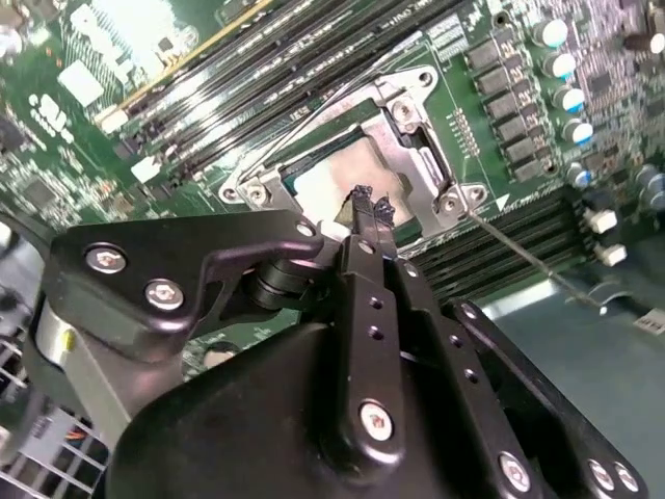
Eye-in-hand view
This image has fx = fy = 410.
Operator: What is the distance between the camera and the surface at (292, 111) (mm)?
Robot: 162 millimeters from the camera.
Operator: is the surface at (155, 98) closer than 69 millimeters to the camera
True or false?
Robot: false
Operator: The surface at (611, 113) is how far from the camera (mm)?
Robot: About 164 millimeters.
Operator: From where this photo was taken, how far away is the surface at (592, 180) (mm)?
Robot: Depth: 178 millimeters.
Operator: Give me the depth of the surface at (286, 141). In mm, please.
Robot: It's roughly 168 millimeters from the lens.
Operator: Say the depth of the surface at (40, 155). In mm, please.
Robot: Estimated at 174 millimeters.
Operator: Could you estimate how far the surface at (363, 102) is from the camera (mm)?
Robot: The camera is 161 millimeters from the surface at (363, 102).
